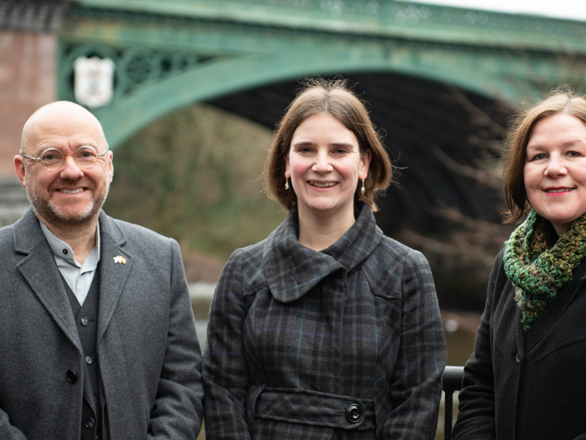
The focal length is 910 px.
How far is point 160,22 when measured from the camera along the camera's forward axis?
45.9 ft

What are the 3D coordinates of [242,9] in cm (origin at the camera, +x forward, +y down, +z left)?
(1446, -331, 78)

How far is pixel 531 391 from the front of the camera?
2.09 metres

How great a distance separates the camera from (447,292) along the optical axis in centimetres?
2089

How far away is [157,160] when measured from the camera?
2182 cm

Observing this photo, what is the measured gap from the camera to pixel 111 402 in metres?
2.26

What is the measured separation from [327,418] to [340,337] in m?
0.21

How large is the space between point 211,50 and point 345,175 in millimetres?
12462

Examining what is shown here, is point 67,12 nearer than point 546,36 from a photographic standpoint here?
Yes

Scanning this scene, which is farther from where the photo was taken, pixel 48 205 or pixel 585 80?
pixel 585 80

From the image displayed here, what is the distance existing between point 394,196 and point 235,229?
4649 mm

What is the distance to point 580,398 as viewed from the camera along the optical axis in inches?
79.5

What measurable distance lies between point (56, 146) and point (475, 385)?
1.24 m

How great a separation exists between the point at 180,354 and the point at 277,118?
18624mm

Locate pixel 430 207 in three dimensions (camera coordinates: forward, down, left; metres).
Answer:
(23.07, -0.33, -3.53)

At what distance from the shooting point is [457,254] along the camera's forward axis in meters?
13.3

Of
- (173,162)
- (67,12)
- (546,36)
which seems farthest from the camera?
(173,162)

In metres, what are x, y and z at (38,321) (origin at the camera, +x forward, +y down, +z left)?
(2.25, 0.25, 0.63)

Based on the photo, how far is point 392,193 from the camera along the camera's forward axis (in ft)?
82.8

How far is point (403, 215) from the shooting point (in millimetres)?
24842

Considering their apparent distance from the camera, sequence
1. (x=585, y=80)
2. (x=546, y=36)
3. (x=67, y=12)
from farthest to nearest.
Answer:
(x=546, y=36) > (x=67, y=12) > (x=585, y=80)

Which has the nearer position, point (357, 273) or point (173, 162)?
point (357, 273)

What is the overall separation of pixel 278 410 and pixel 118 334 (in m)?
0.45
